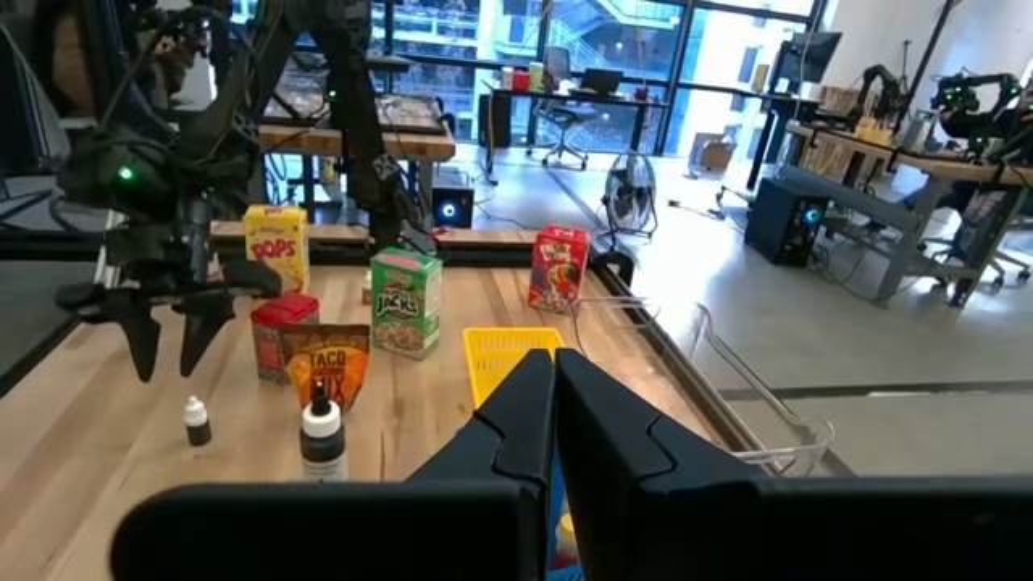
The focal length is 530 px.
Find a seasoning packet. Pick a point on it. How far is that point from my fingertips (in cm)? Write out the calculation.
Where the fingertips would meet: at (564, 377), depth ≈ 10.9 cm
Seasoning packet: at (325, 347), depth ≈ 48.6 cm
Forward = object depth − fingertip depth = 48.6 − 10.9 = 37.7 cm
Right of the fingertips ≈ -18.3 cm
Down from the fingertips ≈ 3.7 cm
Total distance = √(forward² + right² + down²) = √(37.7² + (-18.3)² + 3.7²) = 42.1 cm
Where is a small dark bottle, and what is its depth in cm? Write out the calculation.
Location: (325, 459)
Edges: (302, 430), (342, 430)
Span in pixels = 342 − 302 = 40 px
True span ≈ 2.9 cm
Distance from the camera = focal length × true span / span in pixels = 530 × 2.9 / 40 = 38.4 cm
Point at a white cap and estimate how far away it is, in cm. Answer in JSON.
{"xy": [196, 417], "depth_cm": 46.6}
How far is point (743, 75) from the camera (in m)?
4.38
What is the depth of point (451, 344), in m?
0.68
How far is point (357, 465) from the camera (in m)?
0.48
